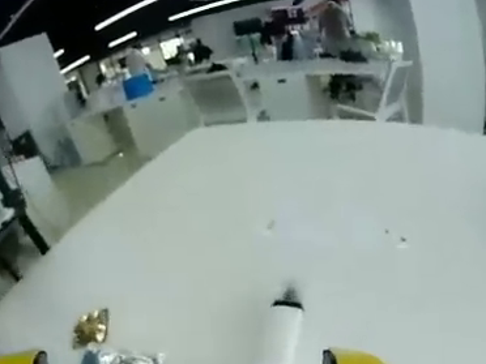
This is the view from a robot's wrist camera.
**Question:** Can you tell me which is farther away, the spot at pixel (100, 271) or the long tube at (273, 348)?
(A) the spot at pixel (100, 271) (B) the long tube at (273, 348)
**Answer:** (A)

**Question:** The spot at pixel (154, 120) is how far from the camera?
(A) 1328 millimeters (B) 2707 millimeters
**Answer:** (B)

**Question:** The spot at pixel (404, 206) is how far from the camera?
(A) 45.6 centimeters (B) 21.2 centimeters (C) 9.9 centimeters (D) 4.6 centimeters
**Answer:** (A)

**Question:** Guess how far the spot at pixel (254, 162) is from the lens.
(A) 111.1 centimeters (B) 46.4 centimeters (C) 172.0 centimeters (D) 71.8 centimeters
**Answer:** (D)

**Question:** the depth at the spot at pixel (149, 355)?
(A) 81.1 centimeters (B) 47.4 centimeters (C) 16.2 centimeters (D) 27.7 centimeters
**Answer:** (D)

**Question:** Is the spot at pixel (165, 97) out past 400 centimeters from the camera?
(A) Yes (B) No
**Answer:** (B)

